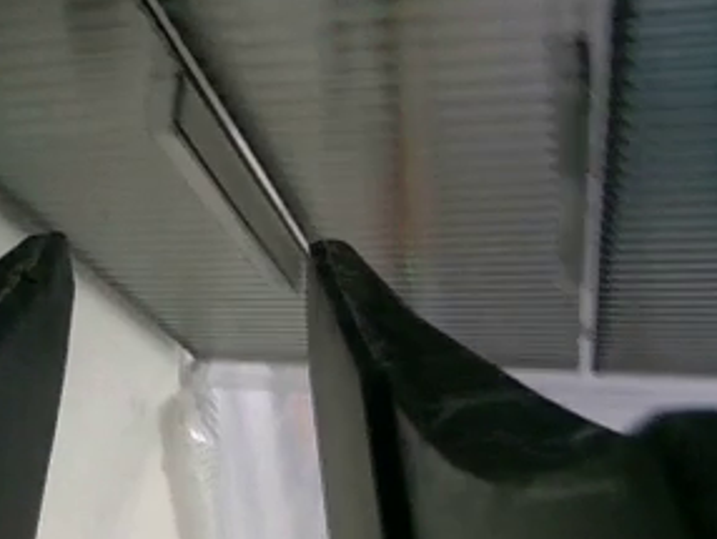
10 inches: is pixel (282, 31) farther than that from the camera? nope
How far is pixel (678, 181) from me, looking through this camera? about 6.1 inches
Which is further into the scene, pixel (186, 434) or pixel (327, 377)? pixel (186, 434)
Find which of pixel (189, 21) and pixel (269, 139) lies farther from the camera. pixel (269, 139)
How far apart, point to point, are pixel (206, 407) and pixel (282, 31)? about 7.5 inches
